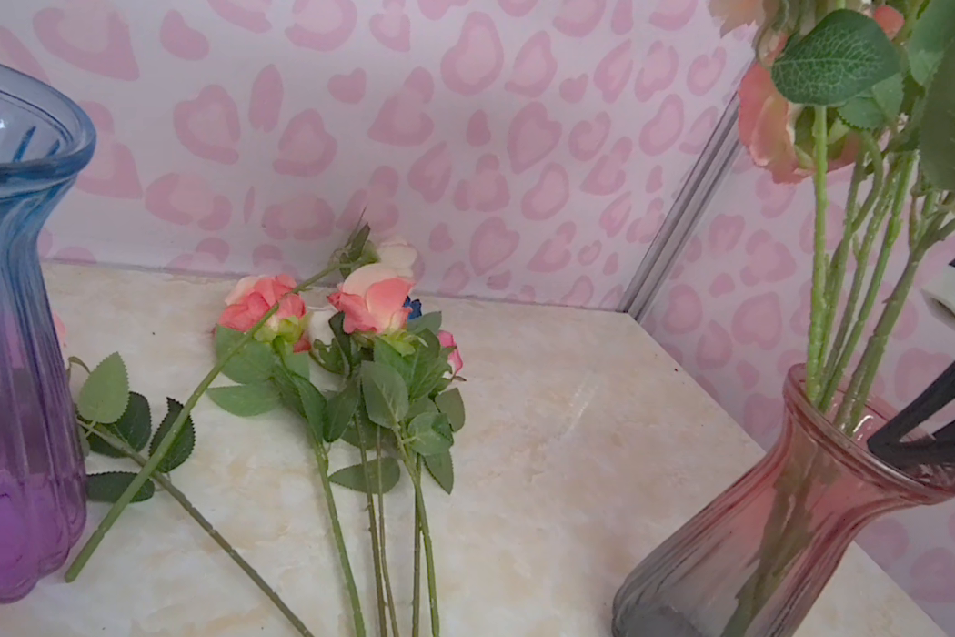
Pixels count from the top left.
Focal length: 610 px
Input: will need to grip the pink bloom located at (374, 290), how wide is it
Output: My estimate is 6.5 centimetres.
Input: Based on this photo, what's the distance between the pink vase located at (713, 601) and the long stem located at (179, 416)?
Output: About 35.9 centimetres, straight-line.
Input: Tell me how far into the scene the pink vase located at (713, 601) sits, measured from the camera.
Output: It's 38.0 centimetres away.
